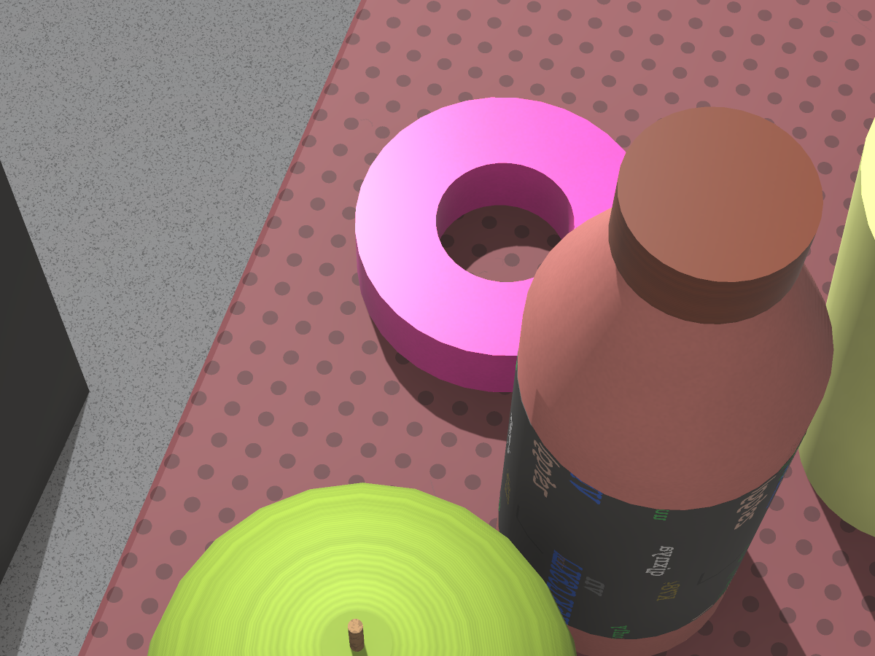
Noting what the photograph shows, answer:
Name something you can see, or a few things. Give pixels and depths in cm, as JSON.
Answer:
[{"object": "bottle", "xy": [666, 380], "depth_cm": 26.8}]

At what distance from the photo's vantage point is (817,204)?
0.251 meters

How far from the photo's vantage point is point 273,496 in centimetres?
38.7

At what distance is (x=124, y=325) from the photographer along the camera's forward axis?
1.240 meters

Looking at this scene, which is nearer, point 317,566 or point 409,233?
point 317,566

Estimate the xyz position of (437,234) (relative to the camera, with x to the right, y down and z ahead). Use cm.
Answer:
(0.0, -2.2, 39.7)

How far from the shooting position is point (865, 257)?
0.994ft

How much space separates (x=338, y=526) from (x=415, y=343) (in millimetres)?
90

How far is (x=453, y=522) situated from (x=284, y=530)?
3.1 cm

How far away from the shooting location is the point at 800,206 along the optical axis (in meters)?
0.251

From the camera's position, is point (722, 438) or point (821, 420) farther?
point (821, 420)

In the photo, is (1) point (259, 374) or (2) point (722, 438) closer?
(2) point (722, 438)

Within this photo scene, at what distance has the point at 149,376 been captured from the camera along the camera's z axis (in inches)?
48.09

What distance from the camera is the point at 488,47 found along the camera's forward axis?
17.51 inches

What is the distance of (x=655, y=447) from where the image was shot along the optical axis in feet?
0.908

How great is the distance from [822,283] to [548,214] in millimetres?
68

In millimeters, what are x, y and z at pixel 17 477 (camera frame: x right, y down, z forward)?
(-272, 97, 1123)

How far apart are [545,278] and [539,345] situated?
1.2cm
